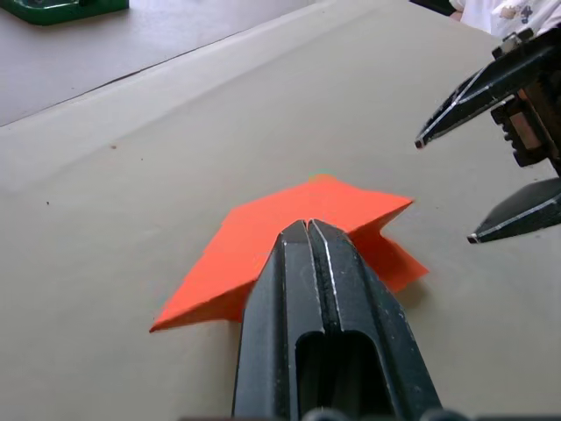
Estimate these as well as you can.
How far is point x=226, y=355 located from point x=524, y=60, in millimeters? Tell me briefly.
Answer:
From point x=226, y=355 to point x=524, y=60 it is 175 millimeters.
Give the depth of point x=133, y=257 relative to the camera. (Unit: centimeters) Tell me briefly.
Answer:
From the lens, point x=133, y=257 is about 17.1 centimeters away.
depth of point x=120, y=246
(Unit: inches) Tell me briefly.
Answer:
Point x=120, y=246 lies at roughly 6.9 inches from the camera.
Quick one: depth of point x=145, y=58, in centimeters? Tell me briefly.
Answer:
The estimated depth of point x=145, y=58 from the camera is 29.9 centimeters.
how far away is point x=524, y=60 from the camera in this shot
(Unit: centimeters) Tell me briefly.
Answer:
Relative to the camera, point x=524, y=60 sits at a depth of 14.0 centimeters.
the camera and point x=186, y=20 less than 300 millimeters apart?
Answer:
No
